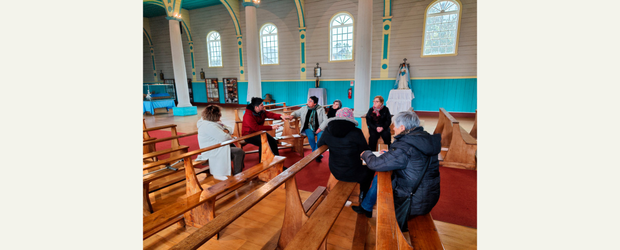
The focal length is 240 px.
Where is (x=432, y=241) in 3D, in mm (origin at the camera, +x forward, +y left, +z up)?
(1548, -789, -753)

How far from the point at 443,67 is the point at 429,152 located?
344 inches

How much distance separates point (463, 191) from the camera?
9.91ft

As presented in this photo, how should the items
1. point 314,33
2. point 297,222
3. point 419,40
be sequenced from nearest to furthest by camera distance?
point 297,222
point 419,40
point 314,33

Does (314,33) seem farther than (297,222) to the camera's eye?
Yes

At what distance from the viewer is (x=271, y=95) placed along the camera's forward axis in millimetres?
12312

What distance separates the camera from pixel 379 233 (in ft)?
3.91

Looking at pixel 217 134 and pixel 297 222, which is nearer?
pixel 297 222

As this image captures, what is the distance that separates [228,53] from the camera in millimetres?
12914

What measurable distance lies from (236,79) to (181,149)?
10.3 meters

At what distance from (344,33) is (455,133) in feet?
25.1

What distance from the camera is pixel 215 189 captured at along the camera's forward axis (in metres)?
2.22

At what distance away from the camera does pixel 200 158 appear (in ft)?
10.5

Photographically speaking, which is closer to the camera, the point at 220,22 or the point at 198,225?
the point at 198,225

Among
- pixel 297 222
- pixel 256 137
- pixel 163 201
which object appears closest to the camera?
pixel 297 222

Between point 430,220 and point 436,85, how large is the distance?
8.67 m

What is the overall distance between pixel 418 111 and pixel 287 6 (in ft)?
24.4

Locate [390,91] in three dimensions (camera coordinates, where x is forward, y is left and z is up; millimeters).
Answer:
(8961, -3005, 1233)

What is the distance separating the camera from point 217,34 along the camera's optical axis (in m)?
13.0

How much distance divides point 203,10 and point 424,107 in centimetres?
1220

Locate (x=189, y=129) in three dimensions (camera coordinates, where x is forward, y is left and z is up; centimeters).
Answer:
(710, 355, -12)

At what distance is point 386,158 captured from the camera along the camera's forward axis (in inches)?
70.6

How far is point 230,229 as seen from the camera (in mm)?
2250
